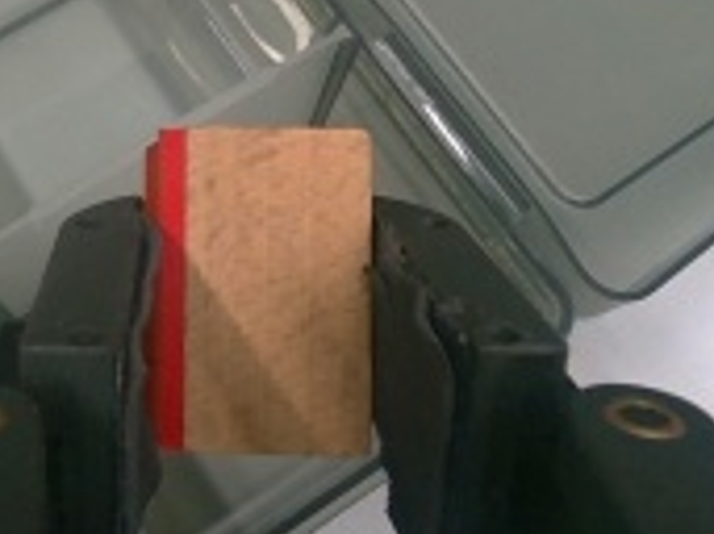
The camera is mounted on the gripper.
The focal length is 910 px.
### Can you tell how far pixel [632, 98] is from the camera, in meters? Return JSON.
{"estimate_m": 0.169}

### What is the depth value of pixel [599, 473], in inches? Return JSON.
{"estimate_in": 2.6}

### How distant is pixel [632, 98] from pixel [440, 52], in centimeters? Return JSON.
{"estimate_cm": 3.4}

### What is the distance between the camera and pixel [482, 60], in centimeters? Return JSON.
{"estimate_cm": 16.5}

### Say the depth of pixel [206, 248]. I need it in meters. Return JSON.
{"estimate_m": 0.081}

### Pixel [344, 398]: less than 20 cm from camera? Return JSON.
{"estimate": true}

